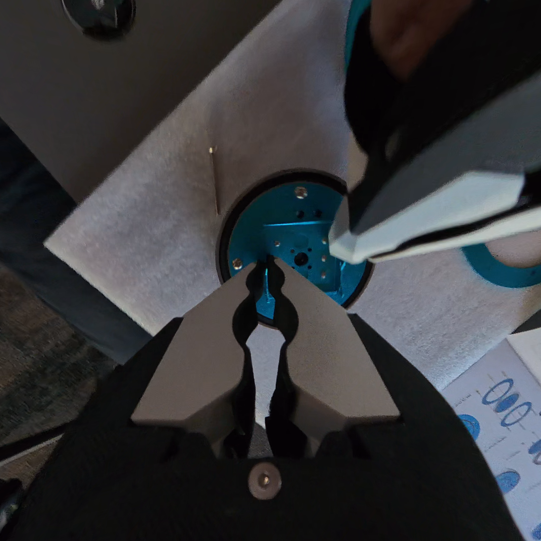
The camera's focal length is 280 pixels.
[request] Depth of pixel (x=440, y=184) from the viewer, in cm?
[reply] I'd say 6.3 centimeters.
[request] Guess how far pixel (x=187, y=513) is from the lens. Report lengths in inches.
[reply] Somewhere near 1.7 inches.
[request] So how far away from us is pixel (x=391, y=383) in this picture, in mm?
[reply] Roughly 71 millimeters.
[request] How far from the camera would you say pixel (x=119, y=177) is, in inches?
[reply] It's roughly 6.3 inches from the lens.
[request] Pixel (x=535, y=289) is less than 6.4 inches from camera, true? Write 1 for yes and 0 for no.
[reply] 0
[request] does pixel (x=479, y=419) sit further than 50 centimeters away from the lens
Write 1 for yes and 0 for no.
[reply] 0
